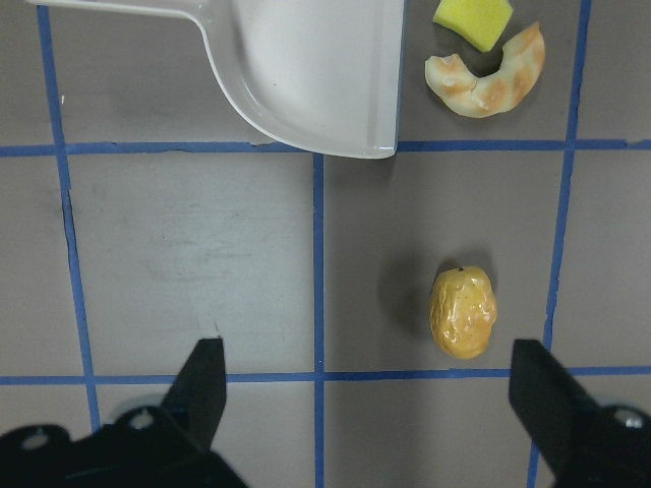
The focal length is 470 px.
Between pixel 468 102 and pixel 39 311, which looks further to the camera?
pixel 39 311

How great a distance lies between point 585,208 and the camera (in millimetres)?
464

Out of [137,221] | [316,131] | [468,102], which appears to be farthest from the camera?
[137,221]

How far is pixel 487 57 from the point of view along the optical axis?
0.432 m

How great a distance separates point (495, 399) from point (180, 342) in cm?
32.7

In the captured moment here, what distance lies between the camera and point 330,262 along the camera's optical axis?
464mm

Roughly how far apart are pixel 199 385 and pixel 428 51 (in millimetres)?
411

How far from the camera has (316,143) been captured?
414mm

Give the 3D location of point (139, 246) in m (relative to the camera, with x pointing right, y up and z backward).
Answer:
(-0.186, -0.003, -0.460)

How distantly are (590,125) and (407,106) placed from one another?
17.9cm

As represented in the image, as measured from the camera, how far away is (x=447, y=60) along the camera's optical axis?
0.396 m

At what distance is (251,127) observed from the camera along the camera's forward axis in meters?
0.446

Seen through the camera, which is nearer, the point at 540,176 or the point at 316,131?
the point at 316,131

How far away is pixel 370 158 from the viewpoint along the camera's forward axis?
424mm

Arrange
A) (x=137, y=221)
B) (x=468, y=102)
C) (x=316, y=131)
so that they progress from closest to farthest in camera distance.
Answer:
1. (x=468, y=102)
2. (x=316, y=131)
3. (x=137, y=221)

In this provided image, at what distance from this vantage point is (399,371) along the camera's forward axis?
480 mm

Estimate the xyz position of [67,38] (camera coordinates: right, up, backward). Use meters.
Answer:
(-0.243, 0.190, -0.434)

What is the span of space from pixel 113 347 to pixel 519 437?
42.7 cm

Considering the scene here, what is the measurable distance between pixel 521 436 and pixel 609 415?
450 mm

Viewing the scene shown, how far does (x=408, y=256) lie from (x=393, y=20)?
0.714 feet

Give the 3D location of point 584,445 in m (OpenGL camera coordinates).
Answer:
(0.052, -0.042, -0.096)

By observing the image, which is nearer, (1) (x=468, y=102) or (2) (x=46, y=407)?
(1) (x=468, y=102)

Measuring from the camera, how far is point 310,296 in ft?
1.536
